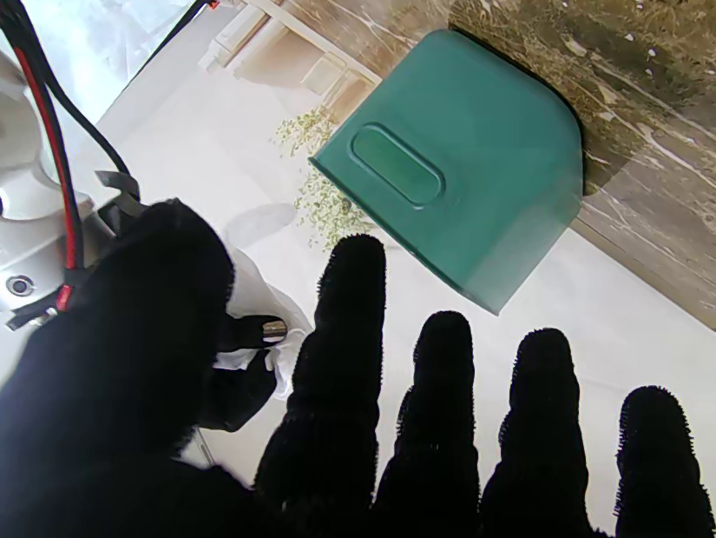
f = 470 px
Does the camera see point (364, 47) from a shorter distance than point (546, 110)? No.
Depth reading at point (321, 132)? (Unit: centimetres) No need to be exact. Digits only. 86
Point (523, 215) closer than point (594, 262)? Yes.
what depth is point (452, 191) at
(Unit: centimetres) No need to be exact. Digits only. 31
